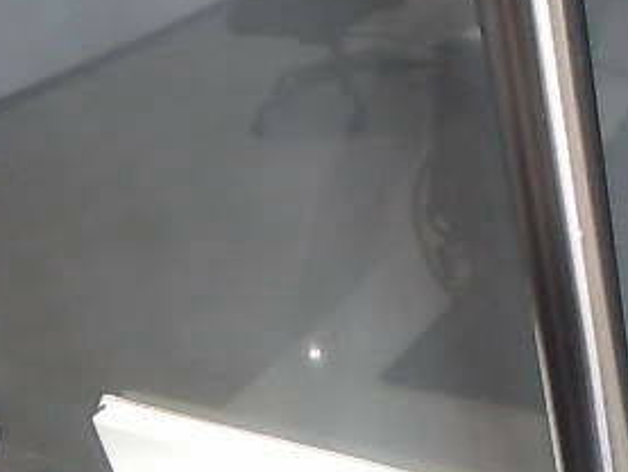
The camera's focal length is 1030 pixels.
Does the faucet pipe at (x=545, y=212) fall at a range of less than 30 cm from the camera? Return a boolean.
True
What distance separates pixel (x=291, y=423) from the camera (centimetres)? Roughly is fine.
49
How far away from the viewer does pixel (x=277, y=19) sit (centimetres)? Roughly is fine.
38
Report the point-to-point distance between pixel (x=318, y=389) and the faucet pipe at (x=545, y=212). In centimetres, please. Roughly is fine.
24
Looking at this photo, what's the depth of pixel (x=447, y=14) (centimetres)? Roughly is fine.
33
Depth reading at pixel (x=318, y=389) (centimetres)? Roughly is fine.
47
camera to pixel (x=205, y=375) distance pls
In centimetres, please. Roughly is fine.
51
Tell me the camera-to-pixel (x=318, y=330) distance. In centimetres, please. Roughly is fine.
45
